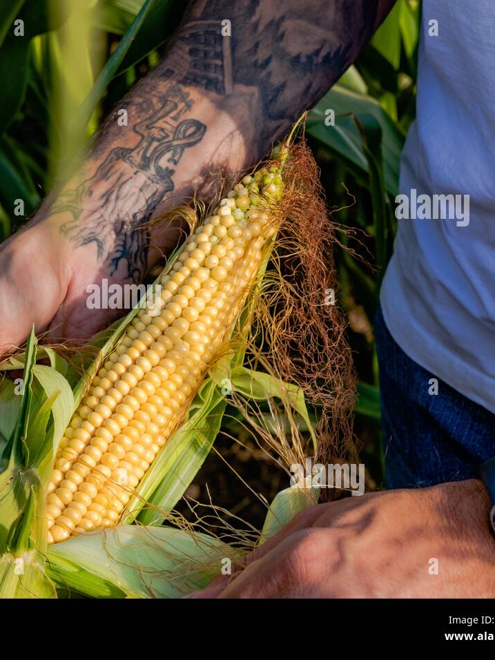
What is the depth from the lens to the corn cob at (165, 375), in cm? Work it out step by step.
Edges: (276, 164), (50, 542)
True size parallel to the image plane ≈ 19.3 cm
Size in pixels = √((276 - 50)² + (542 - 164)²) = 440 px
Focal length ≈ 850 px
Depth = focal length × true size / size in pixels = 850 × 19.3 / 440 = 37.3 cm
